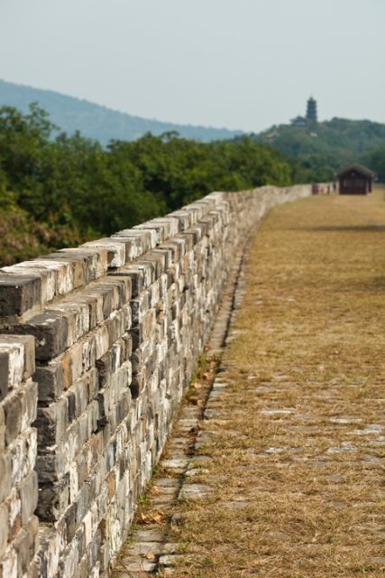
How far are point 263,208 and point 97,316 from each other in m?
52.5

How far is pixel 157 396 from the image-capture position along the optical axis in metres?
9.73

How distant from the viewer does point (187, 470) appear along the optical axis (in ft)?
30.3

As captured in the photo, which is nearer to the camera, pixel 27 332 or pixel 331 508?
pixel 27 332

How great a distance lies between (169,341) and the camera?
10.9m

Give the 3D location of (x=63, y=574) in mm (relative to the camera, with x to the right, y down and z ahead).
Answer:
(-496, 1099, 5719)

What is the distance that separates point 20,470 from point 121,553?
269 cm

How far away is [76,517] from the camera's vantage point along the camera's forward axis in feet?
20.0

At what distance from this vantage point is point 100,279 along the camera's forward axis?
25.8ft

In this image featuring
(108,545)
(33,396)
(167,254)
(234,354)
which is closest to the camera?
(33,396)

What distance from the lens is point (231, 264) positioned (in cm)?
2687

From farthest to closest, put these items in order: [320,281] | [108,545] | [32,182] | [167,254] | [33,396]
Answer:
[32,182] → [320,281] → [167,254] → [108,545] → [33,396]

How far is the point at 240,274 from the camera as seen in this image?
2518cm

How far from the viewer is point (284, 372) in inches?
524

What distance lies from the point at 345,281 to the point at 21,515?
18.5 metres

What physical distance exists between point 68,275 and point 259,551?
171 cm

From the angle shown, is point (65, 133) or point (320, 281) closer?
point (320, 281)

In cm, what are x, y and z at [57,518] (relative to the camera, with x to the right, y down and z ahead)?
(-52, 88, 567)

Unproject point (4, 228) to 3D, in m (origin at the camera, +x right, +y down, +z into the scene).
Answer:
(-5.46, -1.74, 43.03)

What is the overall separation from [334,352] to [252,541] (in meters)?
7.20

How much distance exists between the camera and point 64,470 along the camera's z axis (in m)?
5.83

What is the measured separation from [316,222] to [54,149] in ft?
43.4

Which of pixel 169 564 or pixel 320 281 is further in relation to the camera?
pixel 320 281
